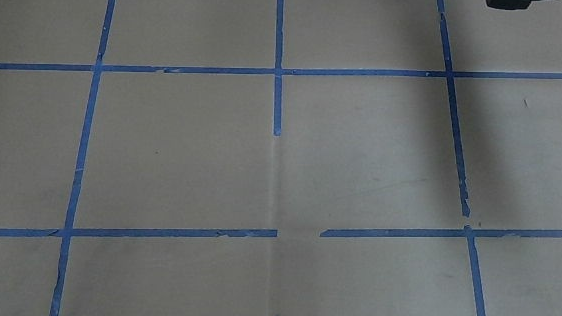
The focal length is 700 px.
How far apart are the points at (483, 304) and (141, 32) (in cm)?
59.1
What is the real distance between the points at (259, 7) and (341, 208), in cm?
34.1
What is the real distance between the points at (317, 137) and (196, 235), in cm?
20.2
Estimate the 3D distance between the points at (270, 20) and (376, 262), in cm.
38.8
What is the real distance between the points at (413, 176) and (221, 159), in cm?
24.9
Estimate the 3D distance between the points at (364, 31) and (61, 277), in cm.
51.9
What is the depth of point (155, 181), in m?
0.881
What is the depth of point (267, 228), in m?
0.854
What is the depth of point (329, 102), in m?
0.948
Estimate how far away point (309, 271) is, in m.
0.829
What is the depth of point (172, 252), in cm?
83.3
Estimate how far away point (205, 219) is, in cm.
86.0
